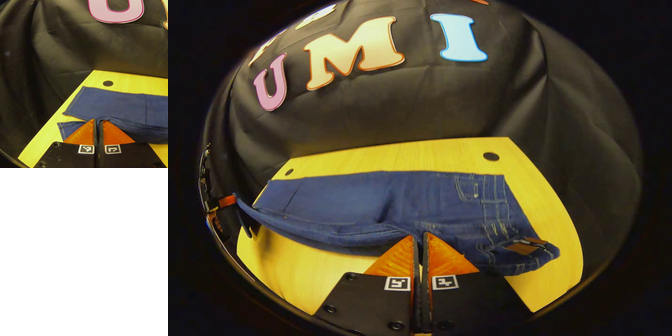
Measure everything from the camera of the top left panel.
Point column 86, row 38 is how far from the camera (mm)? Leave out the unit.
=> 467
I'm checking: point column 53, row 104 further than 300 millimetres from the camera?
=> yes
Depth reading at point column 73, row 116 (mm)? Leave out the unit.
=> 294
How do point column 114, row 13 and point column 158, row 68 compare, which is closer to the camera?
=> point column 114, row 13
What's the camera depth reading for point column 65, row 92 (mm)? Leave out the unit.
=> 773
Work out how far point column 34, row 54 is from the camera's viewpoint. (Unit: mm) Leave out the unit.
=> 619
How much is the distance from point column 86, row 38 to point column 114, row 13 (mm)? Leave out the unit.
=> 224
